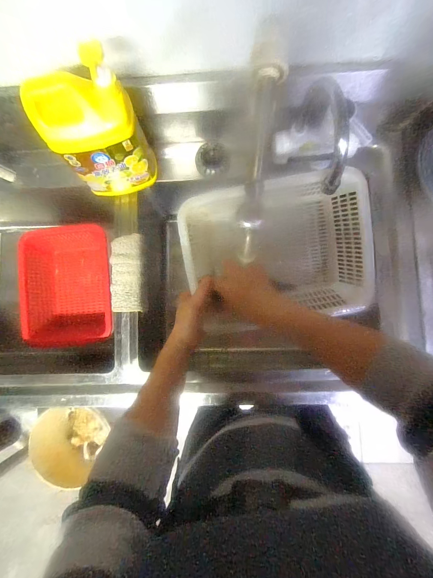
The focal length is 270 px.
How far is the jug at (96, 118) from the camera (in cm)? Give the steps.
Endpoints: (78, 45), (153, 184)
True size ≈ 26.4 cm
Apparent size = √((153 - 78)² + (184 - 45)²) = 158 px
Depth = focal length × true size / apparent size = 270 × 26.4 / 158 = 45.1 cm
